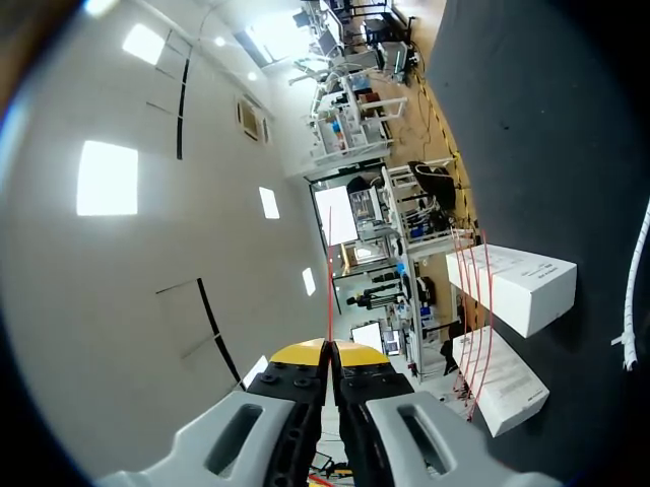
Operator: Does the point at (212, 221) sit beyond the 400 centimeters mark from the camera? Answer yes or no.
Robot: no
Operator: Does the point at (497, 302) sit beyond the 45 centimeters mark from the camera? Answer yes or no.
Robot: no
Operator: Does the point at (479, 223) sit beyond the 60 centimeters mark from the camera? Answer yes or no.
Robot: no
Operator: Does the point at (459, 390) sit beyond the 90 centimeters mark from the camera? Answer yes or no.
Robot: yes
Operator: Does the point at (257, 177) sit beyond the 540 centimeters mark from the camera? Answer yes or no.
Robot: no
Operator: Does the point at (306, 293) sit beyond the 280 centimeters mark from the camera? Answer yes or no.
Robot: yes
